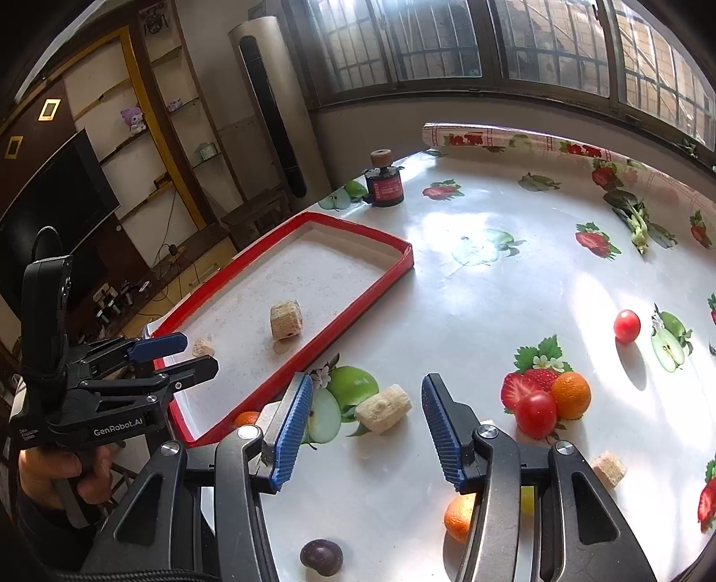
Q1. Distance, the surface at column 510, row 367 to the surface at column 351, row 484?
A1. 6.1 in

Q2. I need to know which of the surface at column 510, row 367 and the surface at column 398, row 145 is farther from the camera.
A2. the surface at column 398, row 145

Q3. How far is the surface at column 402, row 464 from me, looking through this camera?
A3. 6.8 in

Q4. Compared with the surface at column 351, row 484, is the surface at column 457, row 84 farther from the camera?
A4. yes

Q5. Which is the closer of the two, the surface at column 290, row 363 or the surface at column 357, row 74?
A5. the surface at column 290, row 363

Q6. The surface at column 357, row 74 is how far from the surface at column 398, row 145?
A6. 28.8 in

Q7. From the surface at column 290, row 363, how far is the surface at column 457, row 84?
A7. 62.8 in

